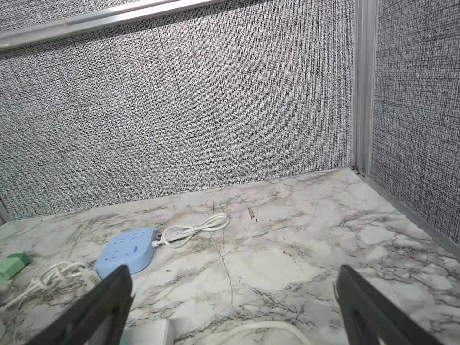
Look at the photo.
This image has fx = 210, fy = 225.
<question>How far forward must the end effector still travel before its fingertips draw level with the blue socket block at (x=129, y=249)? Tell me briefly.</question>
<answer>22.7 centimetres ahead.</answer>
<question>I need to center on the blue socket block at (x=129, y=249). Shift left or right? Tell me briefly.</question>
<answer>Should be left.</answer>
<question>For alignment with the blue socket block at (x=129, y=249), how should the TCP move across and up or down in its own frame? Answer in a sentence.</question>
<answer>Go 21.1 centimetres left and 23.7 centimetres down.</answer>
